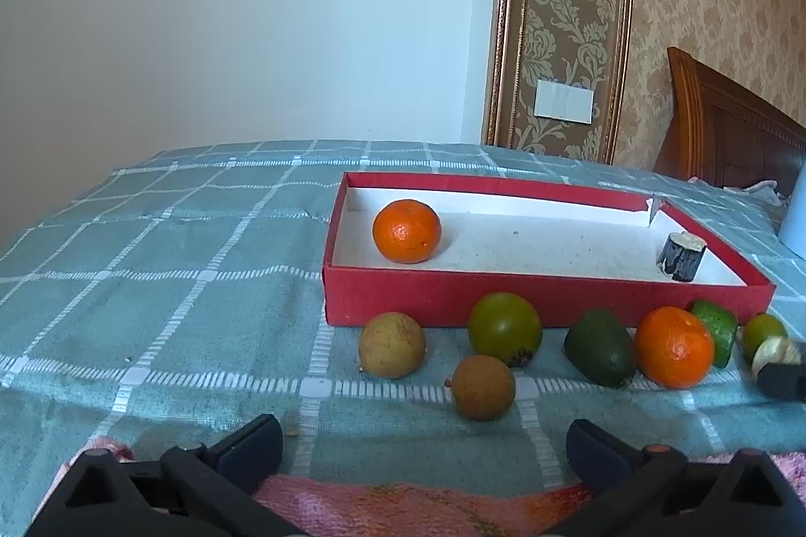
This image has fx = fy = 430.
1. Measured side to side, is the small brown round fruit near (x=482, y=385) larger than 0.05 metres? Return a boolean.
False
2. depth from camera for the pink towel near (x=334, y=514)
Tell me briefly.
0.115 metres.
3. Which is at less depth: the wooden headboard near (x=724, y=136) or the small brown round fruit near (x=482, y=385)? Tell me briefly.
The small brown round fruit is the nearer one.
